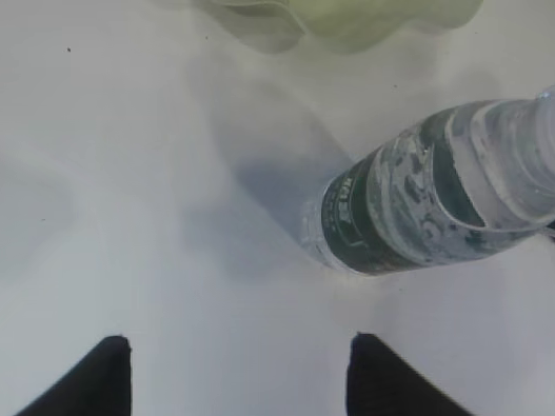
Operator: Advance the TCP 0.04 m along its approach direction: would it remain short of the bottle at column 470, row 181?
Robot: yes
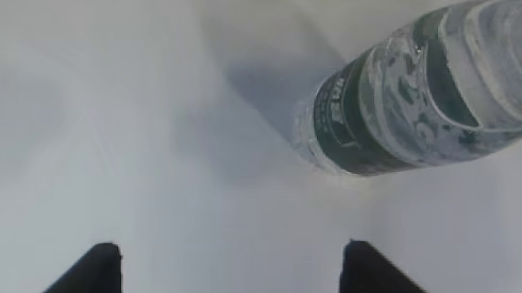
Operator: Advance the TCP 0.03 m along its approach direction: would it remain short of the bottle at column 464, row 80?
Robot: yes
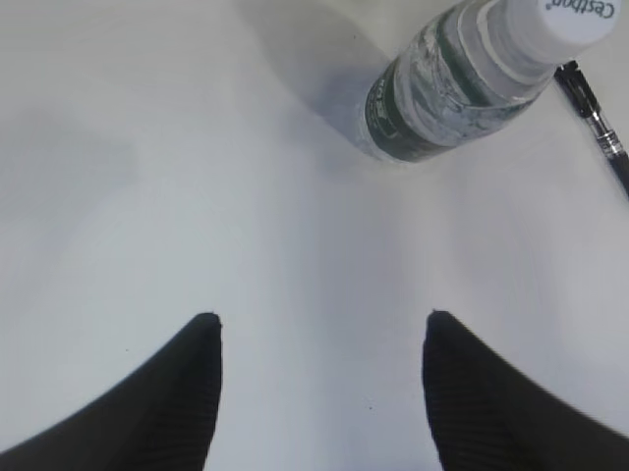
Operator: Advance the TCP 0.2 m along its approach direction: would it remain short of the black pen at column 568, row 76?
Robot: yes
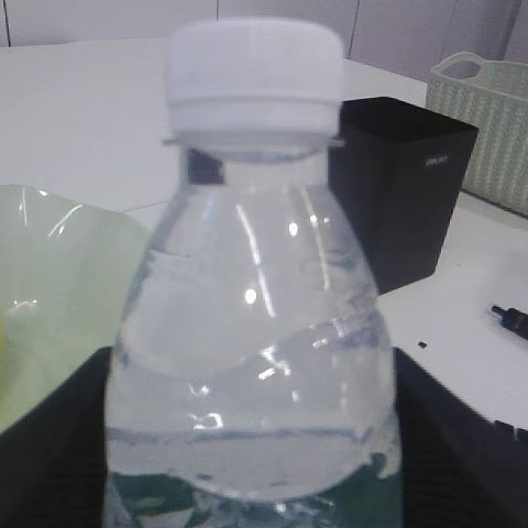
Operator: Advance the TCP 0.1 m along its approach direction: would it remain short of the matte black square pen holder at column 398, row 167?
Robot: yes
